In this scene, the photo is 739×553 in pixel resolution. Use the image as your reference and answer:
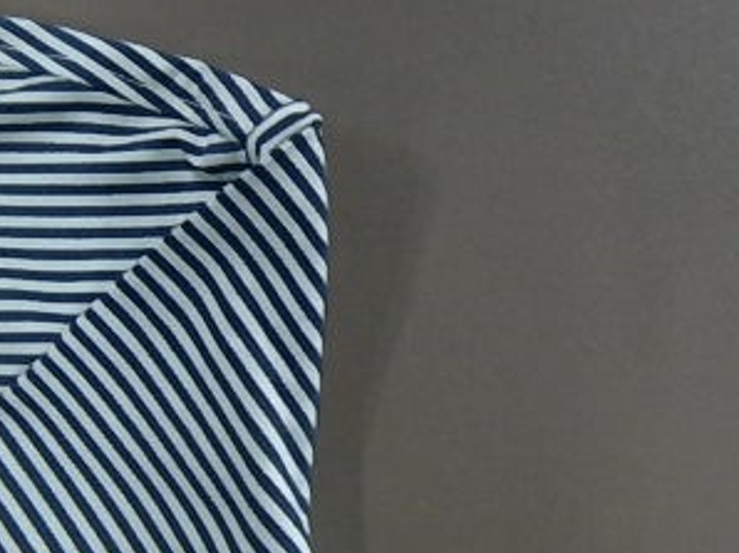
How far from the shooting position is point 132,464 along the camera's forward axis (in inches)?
12.90

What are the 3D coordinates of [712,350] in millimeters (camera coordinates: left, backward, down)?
(-91, -296, 19)

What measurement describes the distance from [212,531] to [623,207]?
0.142m

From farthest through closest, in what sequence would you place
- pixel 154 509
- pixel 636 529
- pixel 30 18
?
pixel 30 18, pixel 154 509, pixel 636 529

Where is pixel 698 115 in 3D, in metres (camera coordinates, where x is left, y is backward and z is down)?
(-0.089, -0.307, -0.044)

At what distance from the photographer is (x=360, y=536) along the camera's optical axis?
0.314 m

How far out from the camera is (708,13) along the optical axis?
31.1 cm

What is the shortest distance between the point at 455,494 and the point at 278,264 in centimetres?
7.9

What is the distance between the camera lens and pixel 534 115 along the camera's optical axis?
1.044 ft

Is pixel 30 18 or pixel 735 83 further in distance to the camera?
pixel 30 18

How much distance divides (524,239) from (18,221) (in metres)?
0.147

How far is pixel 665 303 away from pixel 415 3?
0.110m

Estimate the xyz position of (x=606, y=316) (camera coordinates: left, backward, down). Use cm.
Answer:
(-6.4, -30.5, 1.0)

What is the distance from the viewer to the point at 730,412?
0.293 m

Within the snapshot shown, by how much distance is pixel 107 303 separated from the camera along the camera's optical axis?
13.08 inches

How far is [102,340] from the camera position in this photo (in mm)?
333

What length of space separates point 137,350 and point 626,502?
0.466 ft

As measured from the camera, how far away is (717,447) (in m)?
0.292

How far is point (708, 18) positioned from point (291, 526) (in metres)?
0.178

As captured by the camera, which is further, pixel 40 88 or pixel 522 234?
pixel 40 88

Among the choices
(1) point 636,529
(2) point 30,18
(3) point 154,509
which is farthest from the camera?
(2) point 30,18

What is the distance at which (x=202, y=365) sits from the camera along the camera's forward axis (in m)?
0.323
